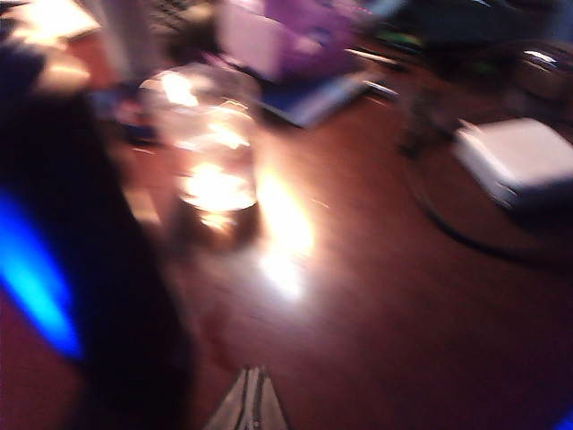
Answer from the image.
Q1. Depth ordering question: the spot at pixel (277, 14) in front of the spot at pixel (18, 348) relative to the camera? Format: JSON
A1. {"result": false}

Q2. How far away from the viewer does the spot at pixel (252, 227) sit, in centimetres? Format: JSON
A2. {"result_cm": 32.9}

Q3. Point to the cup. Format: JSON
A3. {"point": [210, 152]}

